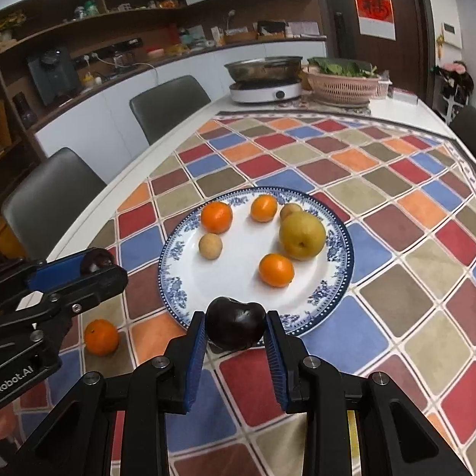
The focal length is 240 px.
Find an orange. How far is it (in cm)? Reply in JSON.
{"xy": [277, 271], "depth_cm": 21.4}
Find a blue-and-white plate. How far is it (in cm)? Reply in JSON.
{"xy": [190, 280], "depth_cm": 25.3}
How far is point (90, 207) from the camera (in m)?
0.432
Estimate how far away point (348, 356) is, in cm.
17.3
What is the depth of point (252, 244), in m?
0.270
